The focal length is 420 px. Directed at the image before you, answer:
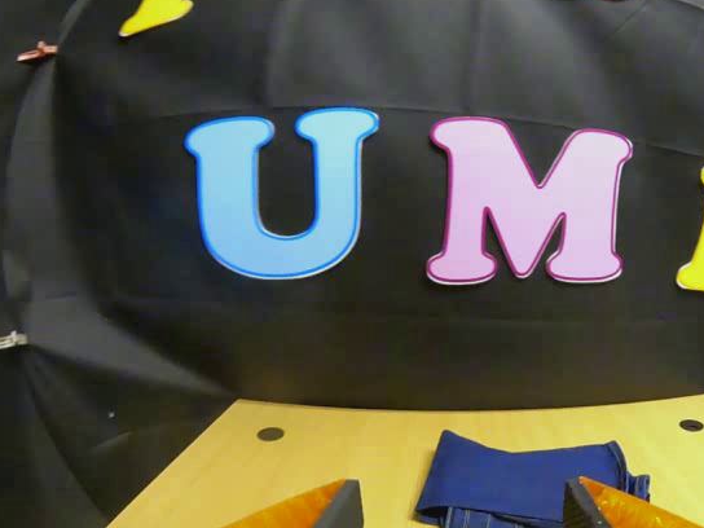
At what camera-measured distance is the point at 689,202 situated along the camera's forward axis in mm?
511

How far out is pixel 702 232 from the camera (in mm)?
523

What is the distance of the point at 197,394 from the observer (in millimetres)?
775

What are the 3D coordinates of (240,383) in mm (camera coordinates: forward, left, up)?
(744, 224, -247)

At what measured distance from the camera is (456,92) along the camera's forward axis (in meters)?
0.540

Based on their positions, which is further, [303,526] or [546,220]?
[546,220]

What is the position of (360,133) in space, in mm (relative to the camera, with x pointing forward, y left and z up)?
(577, -3, 213)

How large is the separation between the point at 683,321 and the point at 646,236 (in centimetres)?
20.8

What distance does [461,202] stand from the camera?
0.578 meters

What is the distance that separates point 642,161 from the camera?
52.2cm

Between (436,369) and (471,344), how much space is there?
0.257 feet

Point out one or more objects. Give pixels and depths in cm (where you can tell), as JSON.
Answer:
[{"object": "blue jeans", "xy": [520, 483]}, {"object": "black cloth wall", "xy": [471, 331], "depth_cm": 63.5}]

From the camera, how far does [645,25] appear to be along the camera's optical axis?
0.445 m

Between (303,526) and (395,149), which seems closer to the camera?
(303,526)

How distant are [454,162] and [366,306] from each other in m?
0.283

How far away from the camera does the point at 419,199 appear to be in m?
0.588

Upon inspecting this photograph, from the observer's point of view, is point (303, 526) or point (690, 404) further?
point (690, 404)

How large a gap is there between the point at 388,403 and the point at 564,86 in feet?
2.195
